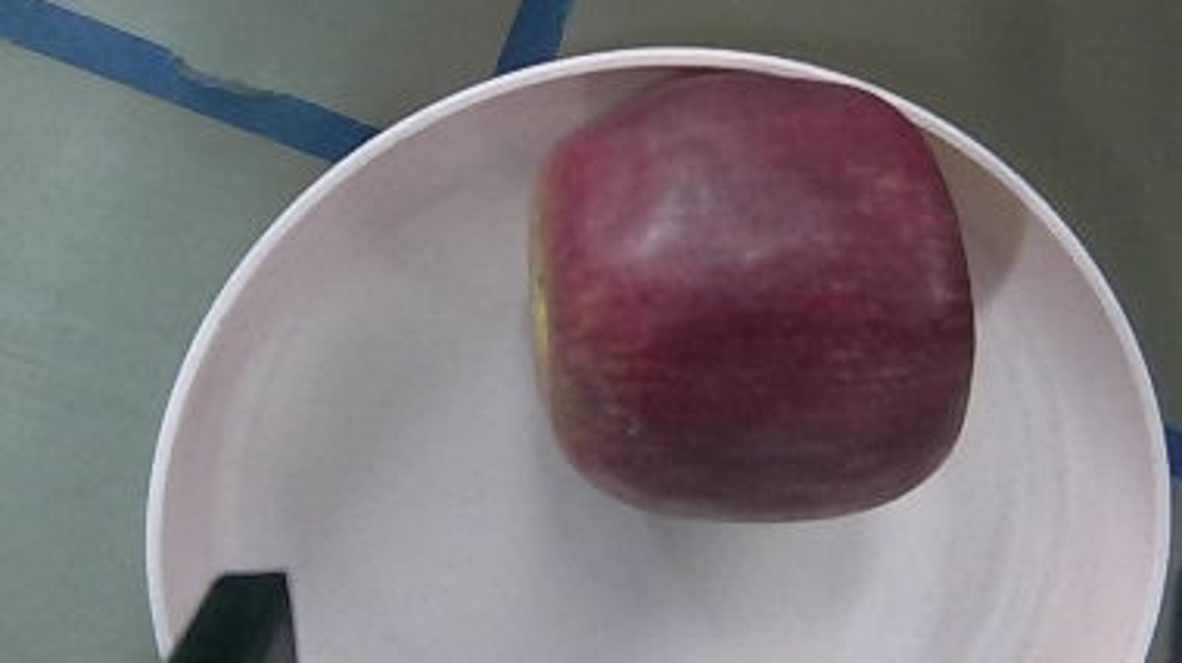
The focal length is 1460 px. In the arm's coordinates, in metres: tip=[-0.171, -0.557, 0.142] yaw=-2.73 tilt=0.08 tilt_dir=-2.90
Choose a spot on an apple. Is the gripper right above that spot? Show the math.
Apple: pixel (754, 300)
Going straight down, the gripper lands at: (675, 420)
Gap right in the picture ≈ 0.011 m
Gap up in the picture ≈ 0.019 m
Picture right, in the arm's axes = (cos(yaw), sin(yaw)) = (cos(-2.73), sin(-2.73)) = (-0.916, -0.400)
Picture up, in the arm's axes = (-sin(yaw), cos(yaw)) = (0.400, -0.916)
Move = gap right * picture right + gap up * picture up = 0.011 * (-0.916, -0.400) + 0.019 * (0.400, -0.916) = (-0.002, -0.022) m
Target = tip + move = (-0.171, -0.557) + (-0.002, -0.022) = (-0.173, -0.579) m
Length of the move = sqrt((-0.002)^2 + (-0.022)^2) = 0.022 m
Lined up (within 0.02 m)? 0.022 >= 0.02, so no
